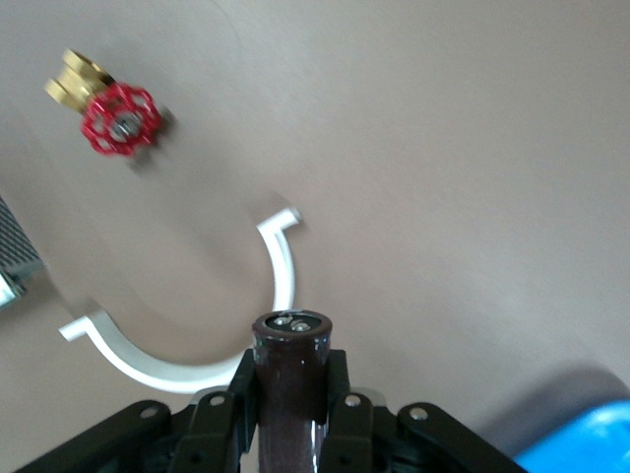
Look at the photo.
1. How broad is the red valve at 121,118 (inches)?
1.9
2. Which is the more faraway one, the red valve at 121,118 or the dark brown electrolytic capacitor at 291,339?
red valve
